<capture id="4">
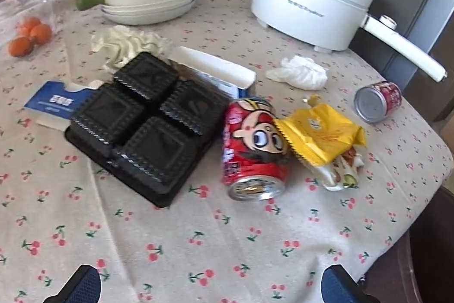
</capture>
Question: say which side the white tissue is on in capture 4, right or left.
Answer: right

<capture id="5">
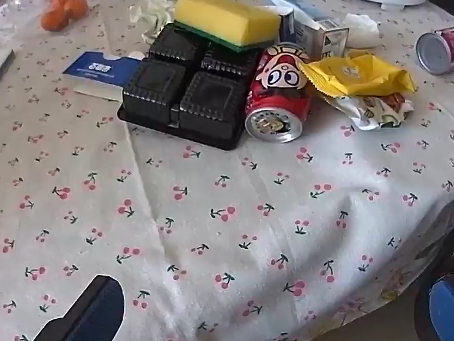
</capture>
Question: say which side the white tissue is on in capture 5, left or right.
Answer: left

